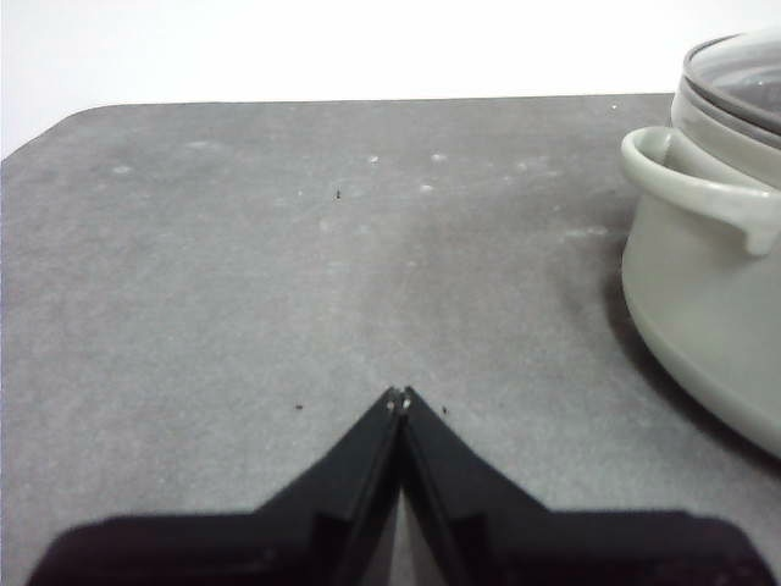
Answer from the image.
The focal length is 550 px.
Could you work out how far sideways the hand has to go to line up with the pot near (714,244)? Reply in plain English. From here, 124 mm to the right.
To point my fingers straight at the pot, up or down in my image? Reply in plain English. Up, in the camera frame.
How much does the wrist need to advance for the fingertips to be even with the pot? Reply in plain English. 109 mm in the pointing direction.
